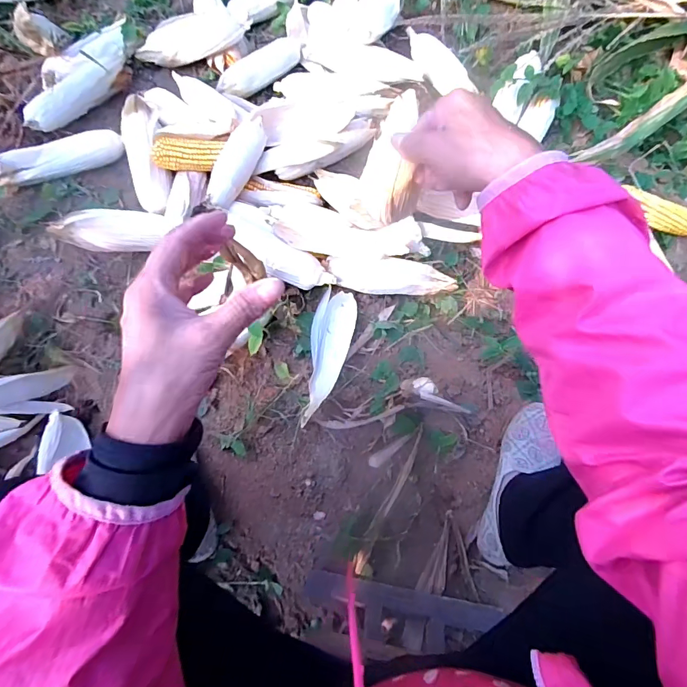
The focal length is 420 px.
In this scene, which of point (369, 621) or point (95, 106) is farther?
point (95, 106)

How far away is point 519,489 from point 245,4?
99.1 cm

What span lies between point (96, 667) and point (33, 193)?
2.715 feet

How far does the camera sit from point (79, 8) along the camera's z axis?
868 mm

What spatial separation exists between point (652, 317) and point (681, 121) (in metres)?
0.803

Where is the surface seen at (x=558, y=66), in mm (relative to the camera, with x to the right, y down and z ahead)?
(434, -559, 788)

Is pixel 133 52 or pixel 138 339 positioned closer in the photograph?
pixel 138 339

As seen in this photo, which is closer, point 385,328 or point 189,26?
point 385,328

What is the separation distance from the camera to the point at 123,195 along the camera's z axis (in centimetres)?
78.5

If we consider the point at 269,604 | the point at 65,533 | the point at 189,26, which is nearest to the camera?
the point at 65,533

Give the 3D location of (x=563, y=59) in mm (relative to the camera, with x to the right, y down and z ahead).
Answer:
(439, -566, 778)

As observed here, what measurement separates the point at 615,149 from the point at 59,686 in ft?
2.979

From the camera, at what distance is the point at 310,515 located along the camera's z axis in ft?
2.176

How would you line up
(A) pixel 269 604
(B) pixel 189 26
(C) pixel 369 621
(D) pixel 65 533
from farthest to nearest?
(B) pixel 189 26 > (A) pixel 269 604 > (C) pixel 369 621 > (D) pixel 65 533

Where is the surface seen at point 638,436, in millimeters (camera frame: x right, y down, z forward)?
(166, 52, 234)

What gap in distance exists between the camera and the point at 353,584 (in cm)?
61.5

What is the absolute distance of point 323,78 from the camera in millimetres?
829

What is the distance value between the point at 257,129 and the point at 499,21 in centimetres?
59.2

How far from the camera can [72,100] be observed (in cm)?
76.6

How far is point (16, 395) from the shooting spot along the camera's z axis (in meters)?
0.691

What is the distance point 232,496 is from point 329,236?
17.44 inches

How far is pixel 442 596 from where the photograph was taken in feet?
2.063

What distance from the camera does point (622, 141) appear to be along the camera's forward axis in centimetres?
67.0
